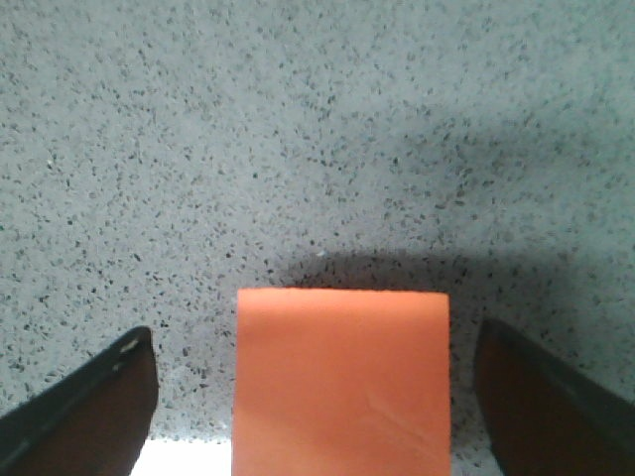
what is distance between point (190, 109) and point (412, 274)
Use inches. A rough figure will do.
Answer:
5 in.
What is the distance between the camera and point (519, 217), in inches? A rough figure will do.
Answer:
8 in.
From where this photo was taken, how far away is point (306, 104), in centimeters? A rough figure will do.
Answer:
22 cm.
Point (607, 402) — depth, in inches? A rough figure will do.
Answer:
3 in.
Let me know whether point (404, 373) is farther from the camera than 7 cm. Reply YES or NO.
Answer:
YES.
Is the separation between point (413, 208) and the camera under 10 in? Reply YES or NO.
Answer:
YES.
